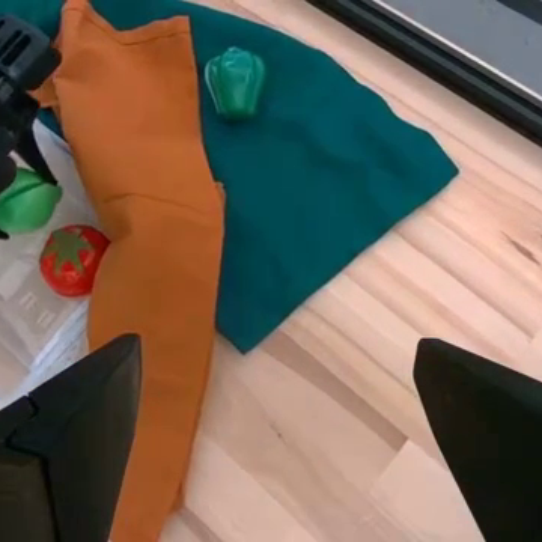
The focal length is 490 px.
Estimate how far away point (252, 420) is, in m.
0.35
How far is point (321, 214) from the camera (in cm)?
38.7
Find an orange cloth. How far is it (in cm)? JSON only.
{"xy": [152, 226], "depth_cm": 30.9}
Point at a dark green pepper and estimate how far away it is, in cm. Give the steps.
Location: (234, 80)
Endpoints: (234, 47), (234, 119)
Apparent span = 119 - 47 = 72 px
Actual span ≈ 5.7 cm
Depth = focal length · actual span / apparent span = 490 · 5.7 / 72 = 38.8 cm
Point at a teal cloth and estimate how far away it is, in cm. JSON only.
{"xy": [331, 166], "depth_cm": 39.5}
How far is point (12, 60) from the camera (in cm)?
28.1
